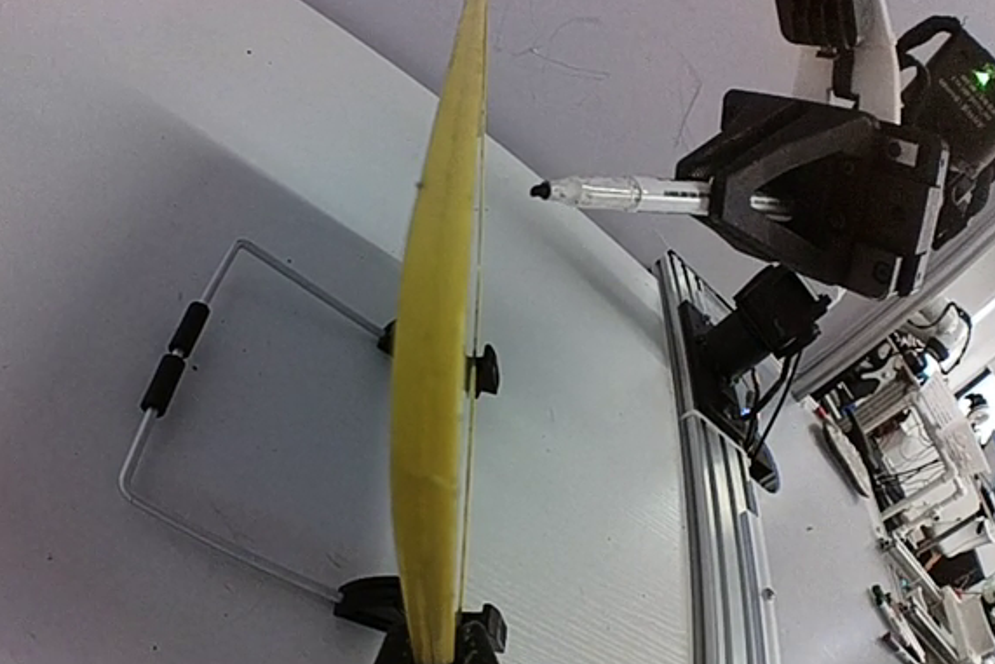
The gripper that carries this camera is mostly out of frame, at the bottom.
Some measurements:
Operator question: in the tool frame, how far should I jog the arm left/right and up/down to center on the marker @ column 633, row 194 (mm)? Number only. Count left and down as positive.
-51, -58
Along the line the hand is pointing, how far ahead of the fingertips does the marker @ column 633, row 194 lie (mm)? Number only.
91
